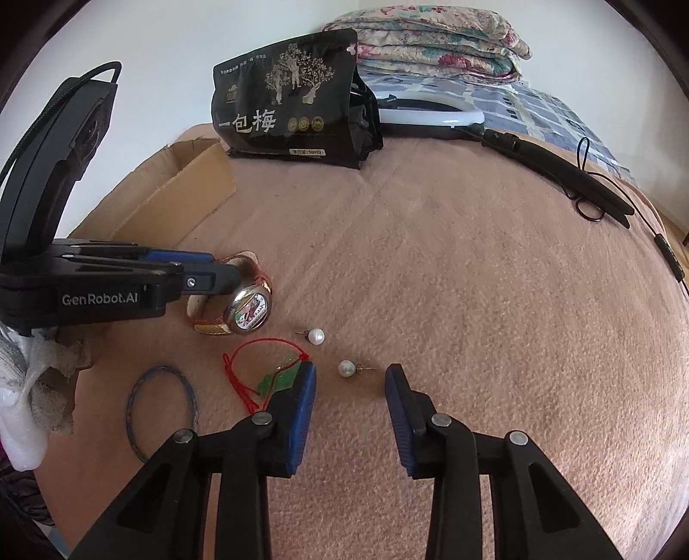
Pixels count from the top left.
- How far into the scene is the pearl earring located at (345,368), counting from the camera (cm)?
- 12.8 cm
- Estimate the real-world distance between the pearl earring located at (345,368) and pixel (154,199). Report lengths in cm.
- 20.6 cm
- Camera-wise, pixel (256,420) or pixel (331,284), which is closer?
- Pixel (256,420)
